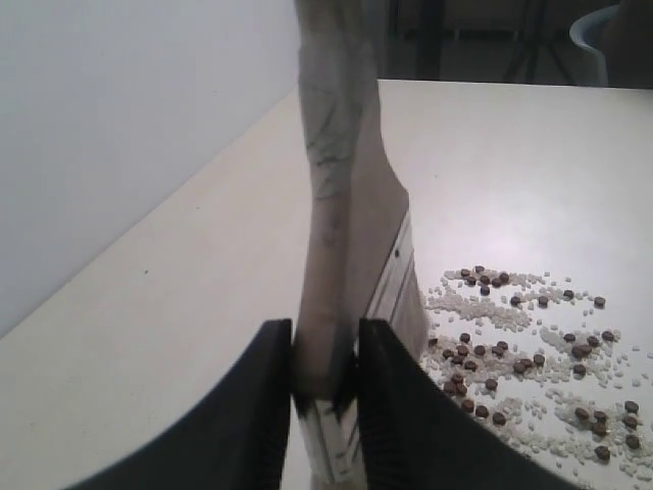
### The beans at pixel (520, 361) farther than the brush at pixel (342, 204) by? Say it as you would aloud.
two hundred twenty-nine millimetres

### From this vantage point, how far off is the point at (98, 336)? Say it as you would aloud.
three hundred ninety-five millimetres

### From this vantage point, how far off is the point at (184, 387)? Say it as you would aloud.
three hundred forty-six millimetres

### in the picture how much farther away the point at (152, 235) is than the point at (39, 206)
Say it as you would aloud.
ninety-seven millimetres

